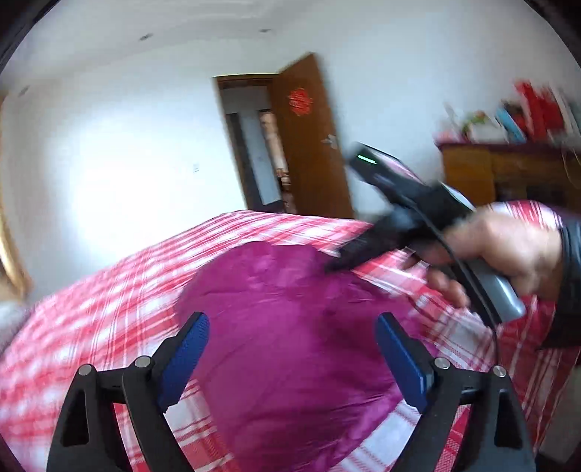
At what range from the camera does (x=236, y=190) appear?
7.986 feet

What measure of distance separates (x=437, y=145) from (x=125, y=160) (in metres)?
2.52

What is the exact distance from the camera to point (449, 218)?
15.0 cm

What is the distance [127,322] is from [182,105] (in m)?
2.32

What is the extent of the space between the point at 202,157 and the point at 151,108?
31.69 inches

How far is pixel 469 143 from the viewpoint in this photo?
93.6 cm

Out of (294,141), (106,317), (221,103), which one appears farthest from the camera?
(294,141)

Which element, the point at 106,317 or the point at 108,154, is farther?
the point at 108,154

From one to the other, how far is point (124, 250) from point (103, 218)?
14.72 inches

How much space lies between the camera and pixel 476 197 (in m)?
1.03

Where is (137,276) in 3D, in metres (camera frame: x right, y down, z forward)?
(-0.551, 0.137, 0.683)

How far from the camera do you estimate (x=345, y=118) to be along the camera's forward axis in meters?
2.10

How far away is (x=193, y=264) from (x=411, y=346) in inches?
26.30

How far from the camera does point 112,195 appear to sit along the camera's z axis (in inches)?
64.74

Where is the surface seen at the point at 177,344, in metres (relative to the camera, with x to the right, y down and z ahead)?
(-0.048, 0.045, 0.081)

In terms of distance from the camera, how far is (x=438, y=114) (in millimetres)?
1362

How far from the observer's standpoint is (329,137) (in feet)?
7.43

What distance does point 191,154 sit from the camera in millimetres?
2095

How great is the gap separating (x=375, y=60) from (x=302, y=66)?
34.56 inches

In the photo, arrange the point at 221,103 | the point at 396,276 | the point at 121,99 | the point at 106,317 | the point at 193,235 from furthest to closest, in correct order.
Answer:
1. the point at 221,103
2. the point at 121,99
3. the point at 193,235
4. the point at 106,317
5. the point at 396,276

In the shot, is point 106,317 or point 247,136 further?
point 247,136

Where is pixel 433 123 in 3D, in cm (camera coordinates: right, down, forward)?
(115.0, -93.2, 143.4)
